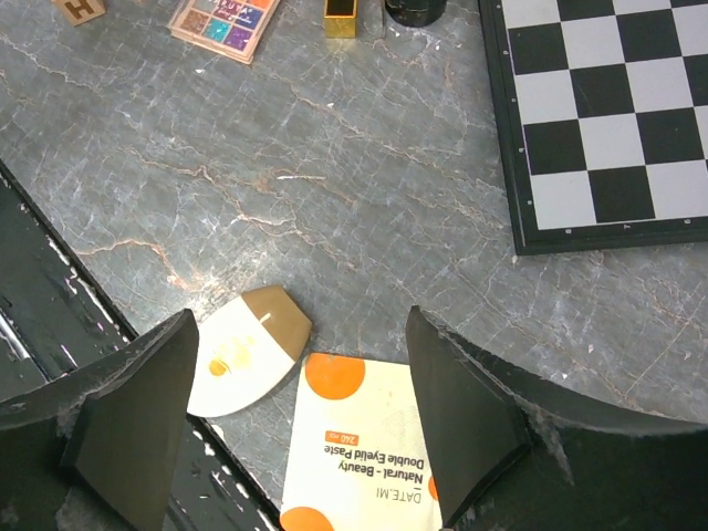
Estimate how far from the lens pixel <610, 212> is.
(A) 31.4 cm (B) 21.2 cm
Answer: A
How far away from the viewer does pixel <599, 269> sit?
(A) 69.3 cm (B) 32.8 cm (C) 146.1 cm
Answer: B
What is the true 3D distance from pixel <172, 306> to pixel <599, 269>?
(A) 89.9 cm (B) 28.8 cm (C) 42.1 cm (D) 61.5 cm
Answer: B
Please tell me the depth of pixel <305, 314> as seen from the camera.
(A) 58.7 cm (B) 31.1 cm
Answer: B
How far is it from pixel <104, 332> over to pixel <610, 212>?
(A) 34.3 cm (B) 74.0 cm
Answer: A
Estimate how far from the lens pixel <104, 332> is.
(A) 53.3 cm (B) 32.0 cm
Answer: B
Estimate how far from the lens pixel <172, 306> is.
(A) 134.4 cm (B) 15.9 cm (C) 32.3 cm (D) 65.9 cm
Answer: C
depth from camera for pixel <156, 290>
(A) 32.5 cm (B) 100.4 cm (C) 57.2 cm (D) 18.5 cm
Answer: A
